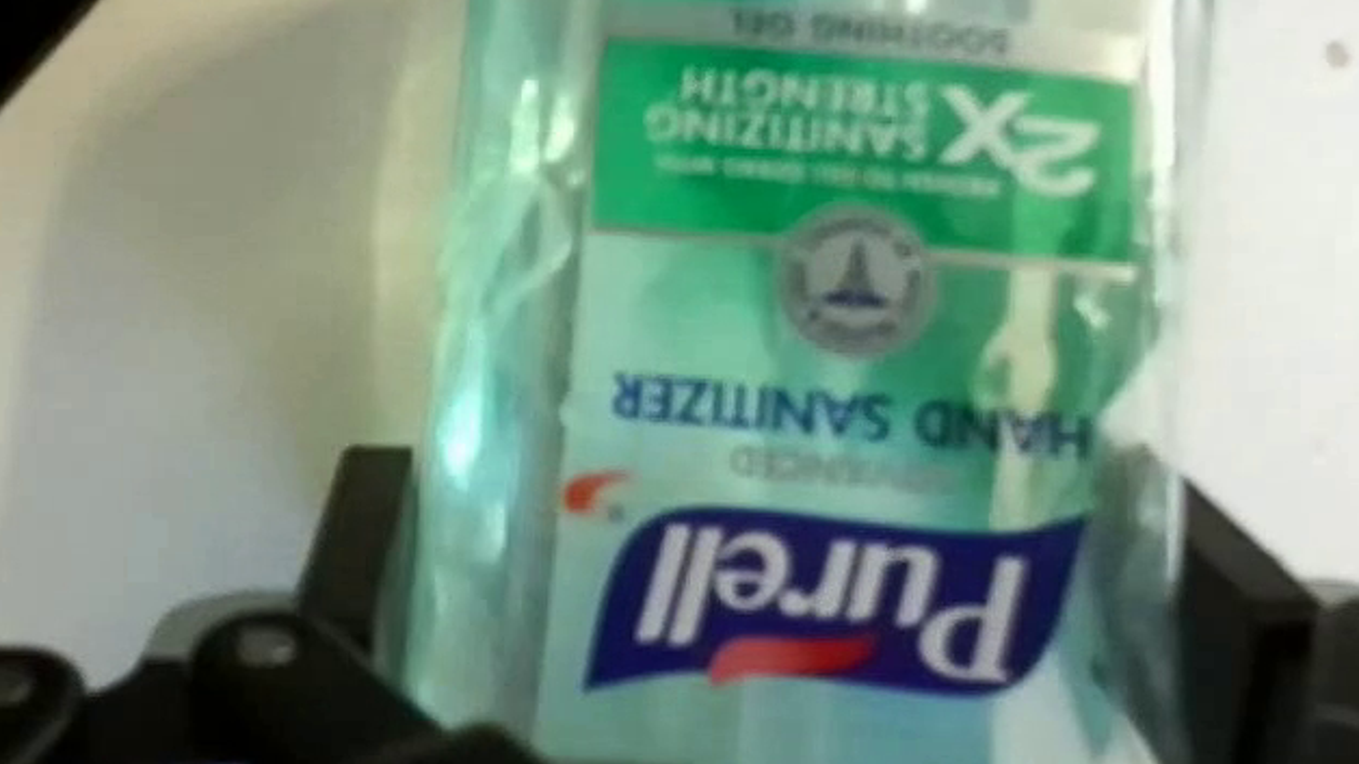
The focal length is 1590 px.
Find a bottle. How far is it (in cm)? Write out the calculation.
Position in the image: (795, 498)
Edge pixels: (443, 293), (1164, 345)
Size in pixels = √((1164 − 443)² + (345 − 293)²) = 723 px
Physical size ≈ 6.5 cm
Depth = focal length × physical size ÷ size in pixels = 1590 × 6.5 ÷ 723 = 14.3 cm
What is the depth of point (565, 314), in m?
0.14
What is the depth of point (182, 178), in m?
0.18
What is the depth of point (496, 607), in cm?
14.3
